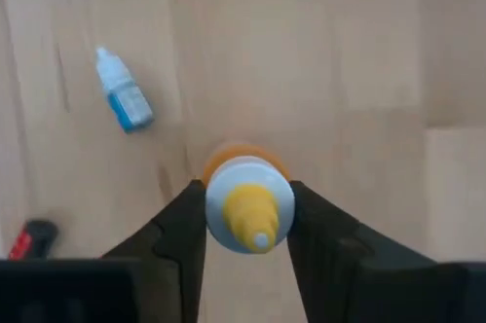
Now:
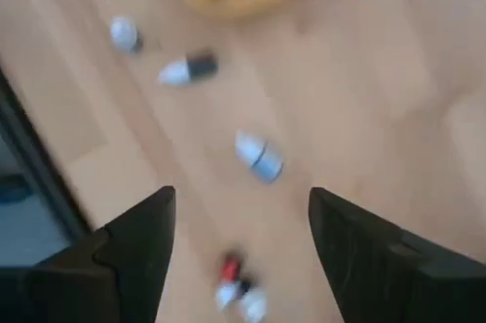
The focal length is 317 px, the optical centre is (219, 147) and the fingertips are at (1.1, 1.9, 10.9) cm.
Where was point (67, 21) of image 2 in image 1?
out of view
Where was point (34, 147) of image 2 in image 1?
out of view
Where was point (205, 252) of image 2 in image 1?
[10, 214]
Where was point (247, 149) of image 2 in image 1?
[108, 71]
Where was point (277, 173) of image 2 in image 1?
[144, 120]
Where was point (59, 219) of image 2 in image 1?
out of view
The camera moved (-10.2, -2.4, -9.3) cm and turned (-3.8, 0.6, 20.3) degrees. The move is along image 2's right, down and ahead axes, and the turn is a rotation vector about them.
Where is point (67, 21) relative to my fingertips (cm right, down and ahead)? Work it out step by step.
Match in image 1: out of view, so can't triangulate
Depth ≈ 26.1 cm
Right of the camera ≈ -12.6 cm
Down from the camera ≈ -10.5 cm
Offset = (right, down, depth) − fingertips = (-12.6, -10.5, 26.1) − (1.1, 1.9, 10.9) = (-13.7, -12.4, 15.2) cm
Between the fingers? no
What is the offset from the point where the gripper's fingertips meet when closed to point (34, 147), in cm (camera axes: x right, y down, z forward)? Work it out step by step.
Match in image 1: out of view, so can't triangulate
Depth ≈ 27.1 cm
Right of the camera = (x − centre x) × depth / focal length = (34 − 219) × 27.1 / 317 = -15.8 cm
Down from the camera = (y − centre y) × depth / focal length = (147 − 147) × 27.1 / 317 = 0.0 cm
Offset = (right, down, depth) − fingertips = (-15.8, 0.0, 27.1) − (1.1, 1.9, 10.9) = (-16.9, -1.9, 16.2) cm
Between the fingers? no
